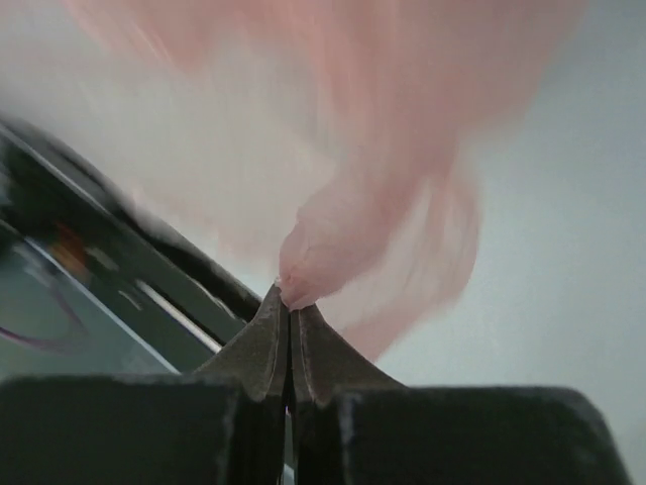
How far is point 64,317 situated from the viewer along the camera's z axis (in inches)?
21.35

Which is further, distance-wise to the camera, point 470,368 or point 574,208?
point 470,368

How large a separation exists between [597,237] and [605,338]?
0.222 feet

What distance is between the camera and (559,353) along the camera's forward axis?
0.989 ft

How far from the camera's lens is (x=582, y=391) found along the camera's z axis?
0.303m

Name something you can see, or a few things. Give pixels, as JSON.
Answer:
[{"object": "film", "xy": [347, 237]}]

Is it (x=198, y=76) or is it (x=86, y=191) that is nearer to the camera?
(x=198, y=76)

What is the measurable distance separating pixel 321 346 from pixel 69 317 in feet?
1.835

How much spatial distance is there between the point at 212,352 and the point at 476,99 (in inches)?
13.19

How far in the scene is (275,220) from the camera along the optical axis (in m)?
0.358

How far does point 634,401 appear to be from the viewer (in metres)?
0.291

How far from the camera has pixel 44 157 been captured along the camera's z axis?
456mm

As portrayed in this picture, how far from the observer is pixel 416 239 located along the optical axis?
0.313 metres

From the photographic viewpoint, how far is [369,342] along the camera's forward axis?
357 millimetres

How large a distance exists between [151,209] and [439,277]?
0.903 feet

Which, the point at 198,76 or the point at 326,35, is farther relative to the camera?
the point at 198,76

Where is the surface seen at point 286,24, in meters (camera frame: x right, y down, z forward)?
(-0.026, -0.150, 0.299)

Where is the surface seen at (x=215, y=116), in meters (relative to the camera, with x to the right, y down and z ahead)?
(-0.089, -0.103, 0.353)
